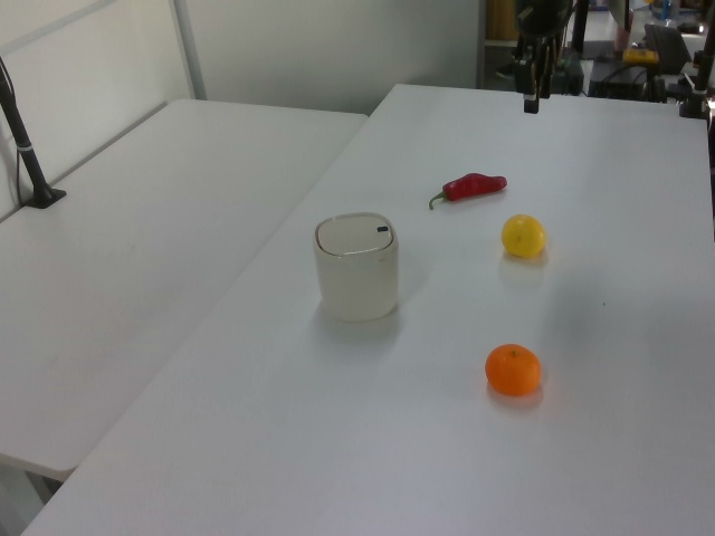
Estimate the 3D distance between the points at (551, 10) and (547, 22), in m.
0.017
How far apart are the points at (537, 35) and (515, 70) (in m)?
0.055
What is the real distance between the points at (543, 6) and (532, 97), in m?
0.140
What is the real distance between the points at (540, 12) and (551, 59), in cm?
10.6
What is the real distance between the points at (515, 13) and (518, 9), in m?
0.014
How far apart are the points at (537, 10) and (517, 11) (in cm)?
3.3
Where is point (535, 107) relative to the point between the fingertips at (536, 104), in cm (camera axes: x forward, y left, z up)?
-2.7, 0.9, -1.2
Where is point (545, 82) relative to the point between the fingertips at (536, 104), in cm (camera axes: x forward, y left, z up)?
-0.8, -1.2, 3.3
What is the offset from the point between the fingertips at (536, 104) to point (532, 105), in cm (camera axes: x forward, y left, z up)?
-3.4, 1.6, -1.0
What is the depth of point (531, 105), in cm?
102.9
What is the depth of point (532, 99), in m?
1.021
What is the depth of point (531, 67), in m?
0.956
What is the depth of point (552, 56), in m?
1.012
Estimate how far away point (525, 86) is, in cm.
99.8
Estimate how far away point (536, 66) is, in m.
0.994
